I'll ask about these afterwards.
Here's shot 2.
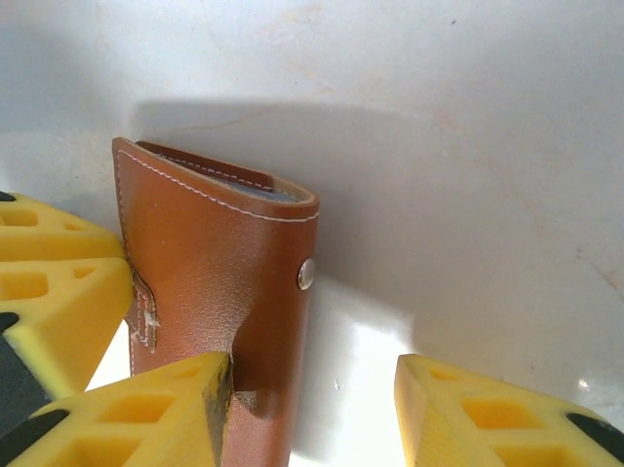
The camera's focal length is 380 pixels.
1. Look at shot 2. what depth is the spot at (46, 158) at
approx. 14.7cm
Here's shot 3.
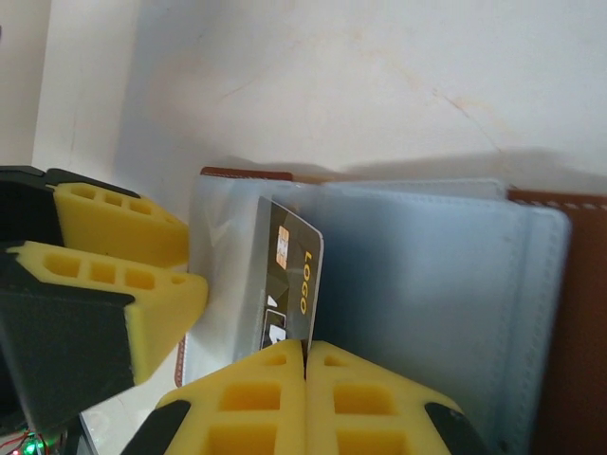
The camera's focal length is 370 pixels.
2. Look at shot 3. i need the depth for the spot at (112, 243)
approx. 16.4cm
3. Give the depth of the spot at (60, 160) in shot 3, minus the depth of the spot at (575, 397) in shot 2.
30.9cm
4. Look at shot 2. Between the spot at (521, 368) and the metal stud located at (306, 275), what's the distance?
approx. 5.4cm
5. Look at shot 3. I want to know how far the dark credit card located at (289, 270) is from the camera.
approx. 10.3cm
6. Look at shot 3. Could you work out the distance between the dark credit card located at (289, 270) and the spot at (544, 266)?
approx. 5.9cm
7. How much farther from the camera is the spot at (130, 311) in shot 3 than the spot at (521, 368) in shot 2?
2.6cm
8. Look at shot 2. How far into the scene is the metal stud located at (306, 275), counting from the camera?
approx. 8.5cm
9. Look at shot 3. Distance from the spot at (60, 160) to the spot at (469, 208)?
approx. 43.1cm
